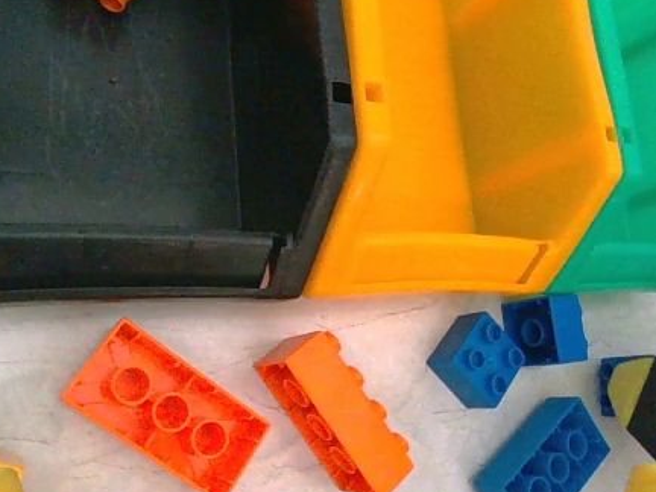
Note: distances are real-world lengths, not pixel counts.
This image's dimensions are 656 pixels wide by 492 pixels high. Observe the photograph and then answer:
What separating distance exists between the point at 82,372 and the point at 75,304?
0.033 metres

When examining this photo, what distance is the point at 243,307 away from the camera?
236mm

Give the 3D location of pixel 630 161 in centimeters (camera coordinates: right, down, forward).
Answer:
(12.2, -3.4, 24.2)

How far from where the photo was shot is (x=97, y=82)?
0.747 feet

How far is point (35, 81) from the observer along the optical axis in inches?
8.53

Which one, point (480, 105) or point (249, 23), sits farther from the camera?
point (480, 105)

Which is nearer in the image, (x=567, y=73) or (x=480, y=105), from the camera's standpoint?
(x=567, y=73)

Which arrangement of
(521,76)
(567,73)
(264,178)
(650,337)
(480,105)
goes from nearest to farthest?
1. (264,178)
2. (567,73)
3. (521,76)
4. (480,105)
5. (650,337)

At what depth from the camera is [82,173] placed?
21.7 cm

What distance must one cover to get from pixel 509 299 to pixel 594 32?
128 millimetres

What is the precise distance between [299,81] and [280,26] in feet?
0.096

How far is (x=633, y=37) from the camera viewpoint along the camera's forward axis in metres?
0.359

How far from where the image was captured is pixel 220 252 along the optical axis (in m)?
0.195

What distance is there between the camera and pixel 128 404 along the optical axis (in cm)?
18.8

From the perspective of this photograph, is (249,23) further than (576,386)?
No

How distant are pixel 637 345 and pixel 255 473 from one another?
23.9cm

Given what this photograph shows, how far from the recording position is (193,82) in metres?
0.246

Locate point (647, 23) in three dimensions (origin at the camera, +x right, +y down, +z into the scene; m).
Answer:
(0.185, -0.129, 0.351)

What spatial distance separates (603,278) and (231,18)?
0.683 ft

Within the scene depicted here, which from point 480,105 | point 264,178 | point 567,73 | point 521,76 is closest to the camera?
point 264,178

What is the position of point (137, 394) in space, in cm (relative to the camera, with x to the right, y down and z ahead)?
(-6.3, 4.9, 19.3)

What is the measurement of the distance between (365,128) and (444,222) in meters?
0.119

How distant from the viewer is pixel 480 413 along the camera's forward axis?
279mm
